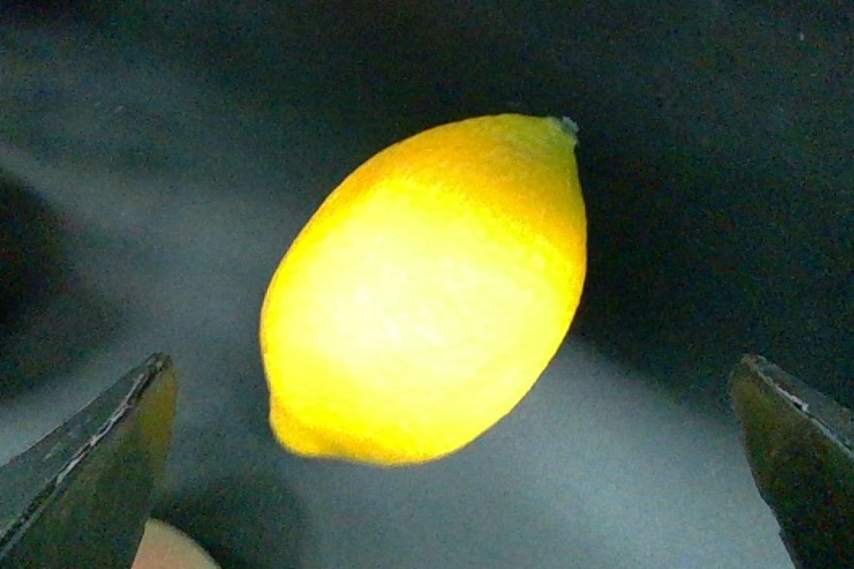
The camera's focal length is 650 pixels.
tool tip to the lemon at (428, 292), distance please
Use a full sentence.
The straight-line distance between the gripper tips and the lemon at (428, 292) is 2.4cm.
